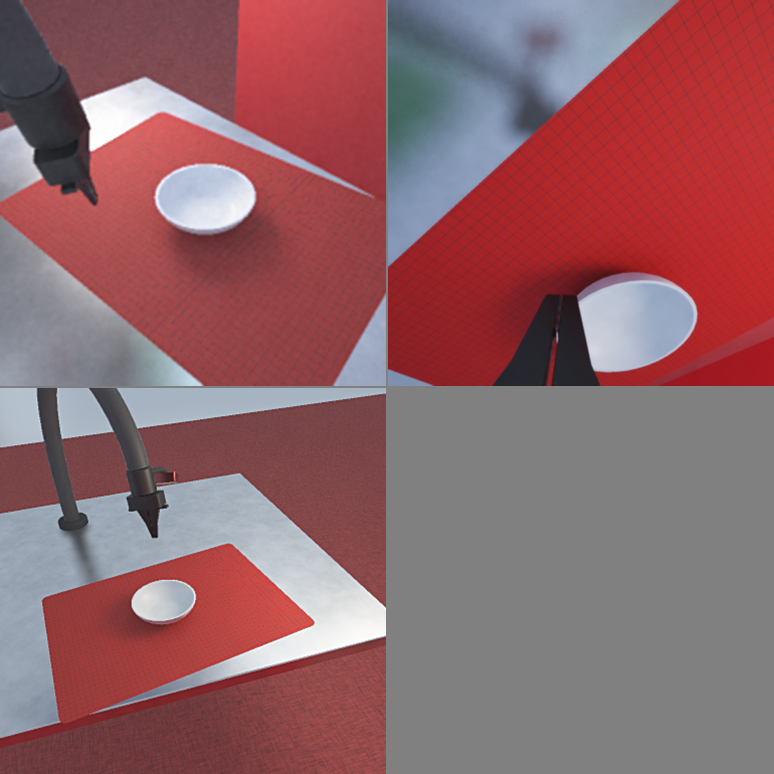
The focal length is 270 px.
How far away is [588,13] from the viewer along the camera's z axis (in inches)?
6.11

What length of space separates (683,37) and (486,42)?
12.0 cm

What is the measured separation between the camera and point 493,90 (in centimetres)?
16.9

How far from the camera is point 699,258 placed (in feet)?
0.865

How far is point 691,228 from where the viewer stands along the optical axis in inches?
9.57

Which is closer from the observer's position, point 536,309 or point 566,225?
point 566,225

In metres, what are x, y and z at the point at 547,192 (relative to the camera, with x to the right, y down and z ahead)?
(-0.027, 0.000, 0.208)

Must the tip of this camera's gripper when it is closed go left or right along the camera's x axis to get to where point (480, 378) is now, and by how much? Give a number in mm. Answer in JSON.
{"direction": "left", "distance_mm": 112}

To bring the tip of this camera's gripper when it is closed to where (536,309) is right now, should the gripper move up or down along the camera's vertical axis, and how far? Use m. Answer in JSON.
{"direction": "down", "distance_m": 0.070}

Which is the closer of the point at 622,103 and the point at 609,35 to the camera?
the point at 609,35

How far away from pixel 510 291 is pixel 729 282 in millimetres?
229

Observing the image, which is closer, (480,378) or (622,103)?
(622,103)

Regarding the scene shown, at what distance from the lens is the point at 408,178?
19.0 centimetres

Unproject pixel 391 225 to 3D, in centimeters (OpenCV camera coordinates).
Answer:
(-14.7, 2.5, 20.7)

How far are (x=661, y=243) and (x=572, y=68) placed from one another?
169 millimetres

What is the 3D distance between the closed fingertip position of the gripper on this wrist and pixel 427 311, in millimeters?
202

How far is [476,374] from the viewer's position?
1.030 ft

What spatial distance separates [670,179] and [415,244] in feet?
0.702

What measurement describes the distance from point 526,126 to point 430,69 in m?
0.064

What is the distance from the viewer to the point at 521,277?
0.814 feet

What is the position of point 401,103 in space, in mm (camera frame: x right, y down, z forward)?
(-111, -56, 167)

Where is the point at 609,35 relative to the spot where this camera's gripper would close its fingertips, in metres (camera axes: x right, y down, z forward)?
(0.026, -0.144, 0.038)

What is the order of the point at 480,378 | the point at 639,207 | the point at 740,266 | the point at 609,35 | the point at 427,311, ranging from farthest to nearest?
the point at 480,378 → the point at 740,266 → the point at 427,311 → the point at 639,207 → the point at 609,35

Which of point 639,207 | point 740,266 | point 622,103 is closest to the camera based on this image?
point 622,103

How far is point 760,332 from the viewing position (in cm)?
34.3

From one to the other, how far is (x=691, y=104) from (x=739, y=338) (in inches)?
12.63

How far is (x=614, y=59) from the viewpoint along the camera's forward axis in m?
0.169
